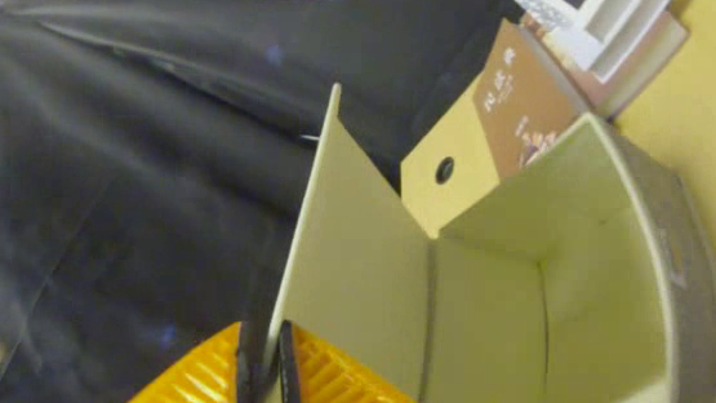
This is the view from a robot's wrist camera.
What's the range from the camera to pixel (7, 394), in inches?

Maybe 18.4in.

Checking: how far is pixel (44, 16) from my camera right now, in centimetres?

About 83.5cm from the camera.

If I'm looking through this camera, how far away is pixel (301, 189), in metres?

Pixel (301, 189) sits about 1.000m away.

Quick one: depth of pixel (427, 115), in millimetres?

Somewhere near 1062mm.

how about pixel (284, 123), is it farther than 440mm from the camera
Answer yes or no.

yes

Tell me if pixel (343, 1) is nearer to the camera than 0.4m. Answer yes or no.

no

